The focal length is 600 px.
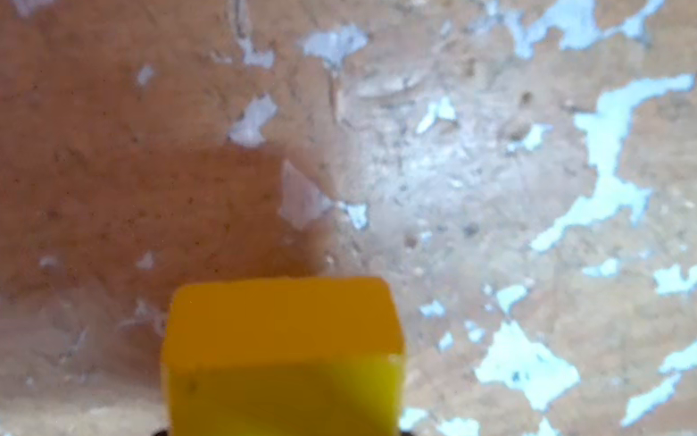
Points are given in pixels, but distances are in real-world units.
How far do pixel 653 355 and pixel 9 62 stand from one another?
125mm

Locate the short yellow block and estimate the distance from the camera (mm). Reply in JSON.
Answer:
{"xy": [279, 420], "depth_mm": 77}

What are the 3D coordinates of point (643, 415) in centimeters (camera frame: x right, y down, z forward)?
(5.9, 3.6, 13.8)

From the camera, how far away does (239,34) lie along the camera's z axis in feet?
0.254

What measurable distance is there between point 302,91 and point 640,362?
0.088m

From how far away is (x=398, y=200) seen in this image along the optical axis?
0.318 feet

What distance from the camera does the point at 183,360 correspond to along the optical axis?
72 millimetres

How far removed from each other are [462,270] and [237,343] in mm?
47

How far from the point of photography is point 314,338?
2.95 inches

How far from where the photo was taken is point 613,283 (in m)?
0.117

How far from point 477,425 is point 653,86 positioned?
0.223 ft

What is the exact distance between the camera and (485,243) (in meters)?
0.105

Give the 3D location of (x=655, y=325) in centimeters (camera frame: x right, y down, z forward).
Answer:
(5.7, 1.8, 12.5)

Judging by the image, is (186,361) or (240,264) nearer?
(186,361)

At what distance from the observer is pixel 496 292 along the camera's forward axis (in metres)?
0.111

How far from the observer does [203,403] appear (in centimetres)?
7.4

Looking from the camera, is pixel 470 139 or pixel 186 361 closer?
pixel 186 361
